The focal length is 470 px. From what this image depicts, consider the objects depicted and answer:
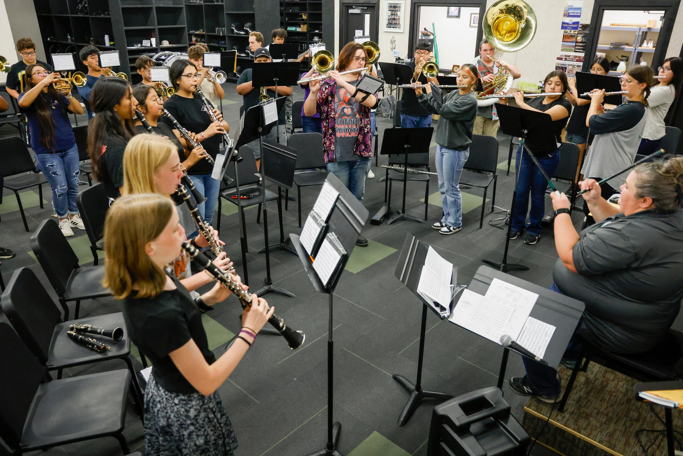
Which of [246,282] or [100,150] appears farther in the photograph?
[246,282]

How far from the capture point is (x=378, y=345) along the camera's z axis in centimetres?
333

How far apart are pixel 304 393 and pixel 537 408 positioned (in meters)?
1.36

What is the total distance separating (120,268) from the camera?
1.49m

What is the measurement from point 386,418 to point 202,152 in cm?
226

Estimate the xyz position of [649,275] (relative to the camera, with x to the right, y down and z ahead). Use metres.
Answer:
(1.46, 0.22, 2.20)

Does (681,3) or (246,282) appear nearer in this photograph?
(246,282)

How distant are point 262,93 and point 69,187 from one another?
2.37 meters

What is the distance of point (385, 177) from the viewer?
5949 millimetres

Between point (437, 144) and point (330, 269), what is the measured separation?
123 inches

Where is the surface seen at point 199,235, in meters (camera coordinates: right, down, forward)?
(-0.86, 0.04, 2.85)

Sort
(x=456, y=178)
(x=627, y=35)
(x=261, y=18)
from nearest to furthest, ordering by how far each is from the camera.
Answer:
(x=456, y=178)
(x=627, y=35)
(x=261, y=18)

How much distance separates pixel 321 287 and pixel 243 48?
43.1 feet

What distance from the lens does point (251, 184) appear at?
4.78 metres

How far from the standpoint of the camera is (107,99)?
9.97 ft

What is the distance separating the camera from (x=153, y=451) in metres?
1.89

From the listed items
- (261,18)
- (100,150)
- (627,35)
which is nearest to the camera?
(100,150)

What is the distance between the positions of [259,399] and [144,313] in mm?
1565

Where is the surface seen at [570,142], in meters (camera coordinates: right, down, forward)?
(2.83, -1.06, 5.76)

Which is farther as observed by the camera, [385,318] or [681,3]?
[681,3]

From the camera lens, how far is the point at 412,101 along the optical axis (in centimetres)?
623

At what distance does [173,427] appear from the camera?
5.79ft

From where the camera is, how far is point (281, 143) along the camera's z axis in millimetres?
6015
